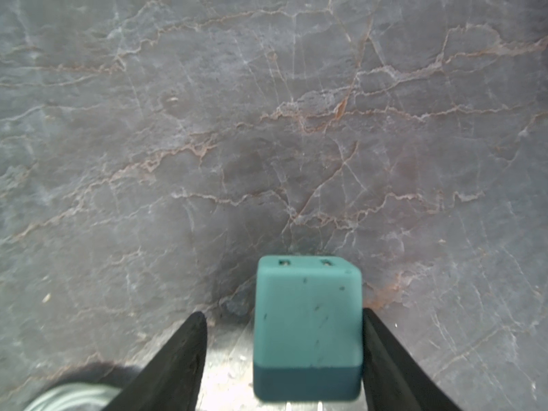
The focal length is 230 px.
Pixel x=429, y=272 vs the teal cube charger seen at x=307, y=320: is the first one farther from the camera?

yes

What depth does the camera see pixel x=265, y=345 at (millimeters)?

about 79mm

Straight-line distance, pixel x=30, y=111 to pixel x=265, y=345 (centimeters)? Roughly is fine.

about 14cm

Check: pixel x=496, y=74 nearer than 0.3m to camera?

yes

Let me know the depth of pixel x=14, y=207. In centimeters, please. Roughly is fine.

about 11cm

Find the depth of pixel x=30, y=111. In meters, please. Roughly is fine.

about 0.11m

